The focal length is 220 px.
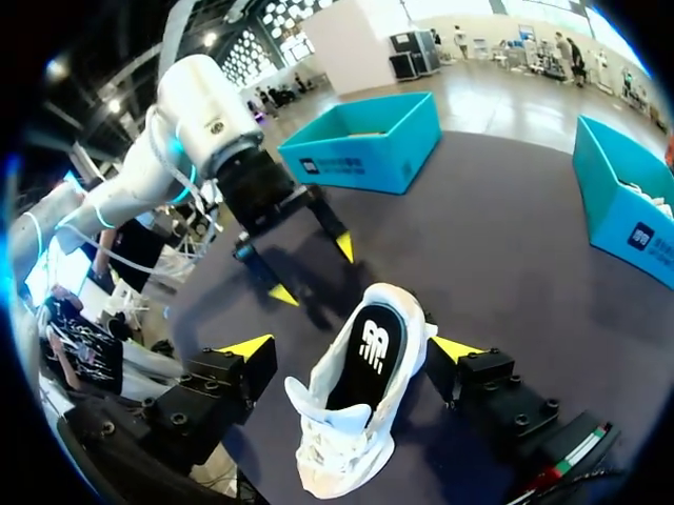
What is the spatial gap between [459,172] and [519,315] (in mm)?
337

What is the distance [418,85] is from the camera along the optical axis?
353.9cm

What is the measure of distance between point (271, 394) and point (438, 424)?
261mm

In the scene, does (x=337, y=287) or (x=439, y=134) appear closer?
(x=337, y=287)

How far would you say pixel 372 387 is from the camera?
0.703ft

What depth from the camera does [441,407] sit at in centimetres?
21.2

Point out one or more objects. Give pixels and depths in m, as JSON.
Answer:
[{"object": "insole", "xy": [371, 352], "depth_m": 0.224}]

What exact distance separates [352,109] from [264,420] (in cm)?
86.0

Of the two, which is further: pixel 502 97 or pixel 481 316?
pixel 502 97

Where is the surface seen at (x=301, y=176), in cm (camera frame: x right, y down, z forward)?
(-14.9, -24.5, 61.5)

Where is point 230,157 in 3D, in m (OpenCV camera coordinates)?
(-0.133, -0.111, 0.198)

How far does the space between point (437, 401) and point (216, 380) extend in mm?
258

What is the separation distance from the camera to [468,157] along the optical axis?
45.2cm

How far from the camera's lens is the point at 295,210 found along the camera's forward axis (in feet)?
0.826

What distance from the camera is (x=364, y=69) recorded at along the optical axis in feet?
13.068

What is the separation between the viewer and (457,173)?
1.418 ft

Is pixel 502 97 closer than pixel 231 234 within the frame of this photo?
No

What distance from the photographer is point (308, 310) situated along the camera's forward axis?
373 mm
